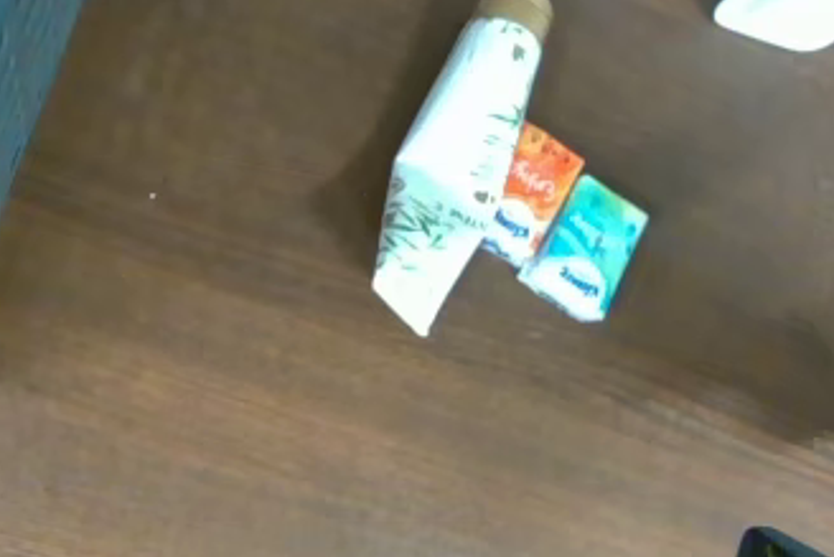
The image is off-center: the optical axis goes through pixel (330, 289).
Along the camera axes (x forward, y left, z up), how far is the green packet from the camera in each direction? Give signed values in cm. (48.8, -14.6, 1.1)
